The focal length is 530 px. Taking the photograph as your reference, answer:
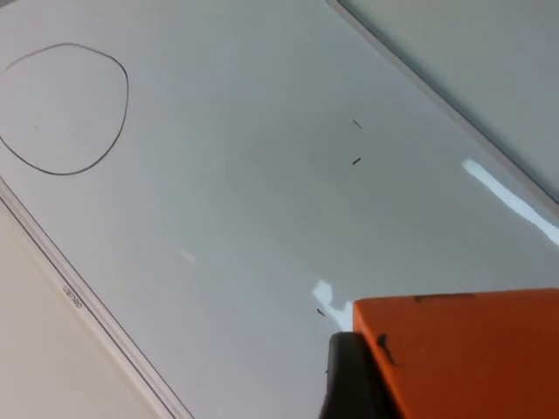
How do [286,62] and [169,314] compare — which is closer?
[169,314]

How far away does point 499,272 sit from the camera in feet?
1.560

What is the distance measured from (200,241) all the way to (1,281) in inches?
6.18

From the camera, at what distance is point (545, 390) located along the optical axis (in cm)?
9.7

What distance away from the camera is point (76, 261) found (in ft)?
1.424

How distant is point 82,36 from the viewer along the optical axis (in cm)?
51.6

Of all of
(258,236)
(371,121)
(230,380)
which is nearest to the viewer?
(230,380)

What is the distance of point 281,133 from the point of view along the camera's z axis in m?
0.502

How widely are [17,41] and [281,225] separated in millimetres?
303

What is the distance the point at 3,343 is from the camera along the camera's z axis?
408 mm

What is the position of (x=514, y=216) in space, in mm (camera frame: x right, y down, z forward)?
(214, -2, 500)

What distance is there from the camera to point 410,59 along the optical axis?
22.26 inches

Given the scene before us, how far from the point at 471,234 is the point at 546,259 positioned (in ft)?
0.231

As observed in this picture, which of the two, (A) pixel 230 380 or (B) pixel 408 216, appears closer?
(A) pixel 230 380

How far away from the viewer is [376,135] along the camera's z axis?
51.6 cm

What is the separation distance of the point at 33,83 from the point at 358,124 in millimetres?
302

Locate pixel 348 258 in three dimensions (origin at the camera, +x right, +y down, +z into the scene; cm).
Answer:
(5.7, 3.4, 46.3)

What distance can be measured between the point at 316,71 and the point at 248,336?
27.2 centimetres

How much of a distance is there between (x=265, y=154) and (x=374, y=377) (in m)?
0.410

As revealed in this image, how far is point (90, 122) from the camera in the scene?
0.481m

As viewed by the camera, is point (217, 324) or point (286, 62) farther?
point (286, 62)

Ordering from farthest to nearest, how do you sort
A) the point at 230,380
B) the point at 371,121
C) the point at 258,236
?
the point at 371,121 → the point at 258,236 → the point at 230,380

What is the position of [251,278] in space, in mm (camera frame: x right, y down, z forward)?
(-25, 50, 446)
